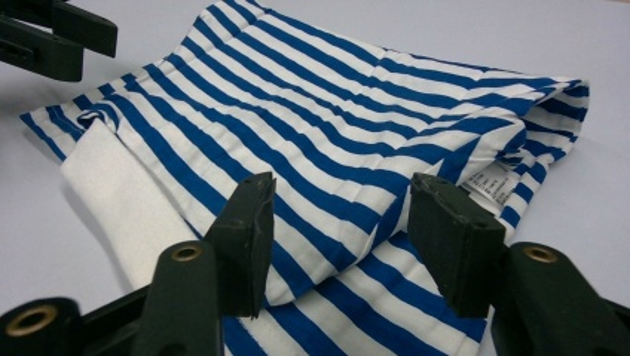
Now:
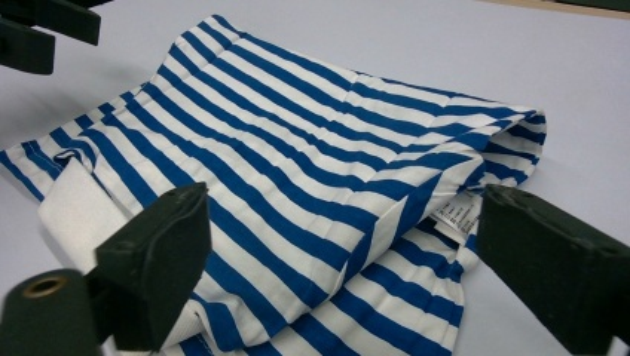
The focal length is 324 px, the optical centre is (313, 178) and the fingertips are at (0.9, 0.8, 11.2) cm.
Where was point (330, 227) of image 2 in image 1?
[359, 191]
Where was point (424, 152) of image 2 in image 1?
[459, 119]
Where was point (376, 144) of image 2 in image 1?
[405, 115]
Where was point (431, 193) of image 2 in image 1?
[468, 158]
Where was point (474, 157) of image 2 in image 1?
[515, 122]
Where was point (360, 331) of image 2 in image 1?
[388, 297]
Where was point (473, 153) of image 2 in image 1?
[514, 118]
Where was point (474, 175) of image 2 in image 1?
[514, 142]
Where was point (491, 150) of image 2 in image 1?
[526, 127]
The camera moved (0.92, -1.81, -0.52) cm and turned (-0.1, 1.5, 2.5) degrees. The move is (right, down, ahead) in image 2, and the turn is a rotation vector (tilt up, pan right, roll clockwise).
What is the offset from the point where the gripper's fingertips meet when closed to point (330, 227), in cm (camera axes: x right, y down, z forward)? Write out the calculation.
Match in image 1: (359, 191)
Lens distortion: small
Corrected for the turn = (359, 191) rotated by (0.1, -1.5, -2.5) degrees = (351, 189)
Parallax in y = 189 - 227 = -38 px
Pixels from centre = 189 - 178 = 11 px
Depth = (focal length * move down - pixels from centre * move ahead) / parallax = (324 * (-1.81) - 11 * (-0.52)) / (-38) = (-586.44 - (-5.72)) / (-38) = -580.72 / (-38) = 15.3 cm
Right of the camera = (x - centre x) * depth / focal length = (330 - 313) * 15.3 / 324 = 0.8 cm
Down from the camera = (y - centre y) * depth / focal length = (227 - 178) * 15.3 / 324 = 2.3 cm
From the fingertips = (right, down, depth) - fingertips = (0.8, 2.3, 15.3) - (0.9, 0.8, 11.2) = (-0.1, 1.5, 4.1) cm
Between the fingers? no
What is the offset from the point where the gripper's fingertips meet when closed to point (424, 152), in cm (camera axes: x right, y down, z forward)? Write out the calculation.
Match in image 1: (459, 119)
Lens distortion: small
Corrected for the turn = (459, 119) rotated by (0.1, -1.5, -2.5) degrees = (446, 113)
Parallax in y = 113 - 152 = -39 px
Pixels from centre = 113 - 178 = -65 px
Depth = (focal length * move down - pixels from centre * move ahead) / parallax = (324 * (-1.81) - (-65) * (-0.52)) / (-39) = (-586.44 - 33.8) / (-39) = -620.24 / (-39) = 15.9 cm
Right of the camera = (x - centre x) * depth / focal length = (424 - 313) * 15.9 / 324 = 5.4 cm
Down from the camera = (y - centre y) * depth / focal length = (152 - 178) * 15.9 / 324 = -1.3 cm
From the fingertips = (right, down, depth) - fingertips = (5.4, -1.3, 15.9) - (0.9, 0.8, 11.2) = (4.5, -2.1, 4.7) cm
Between the fingers? no
